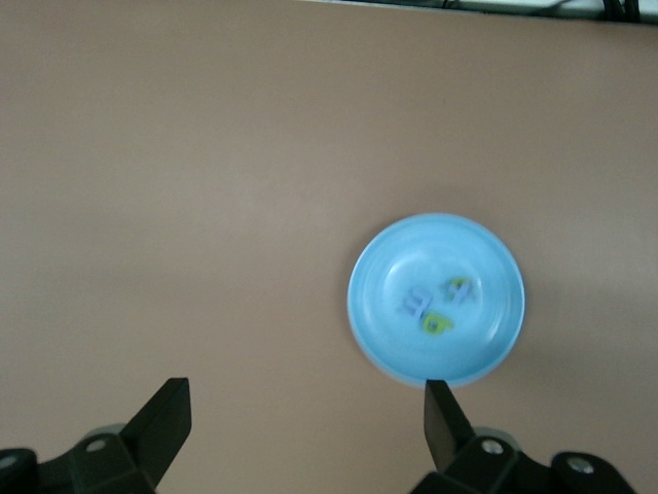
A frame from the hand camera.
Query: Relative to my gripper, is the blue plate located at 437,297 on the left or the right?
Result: Right
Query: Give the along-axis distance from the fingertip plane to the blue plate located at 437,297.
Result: 31.4 centimeters
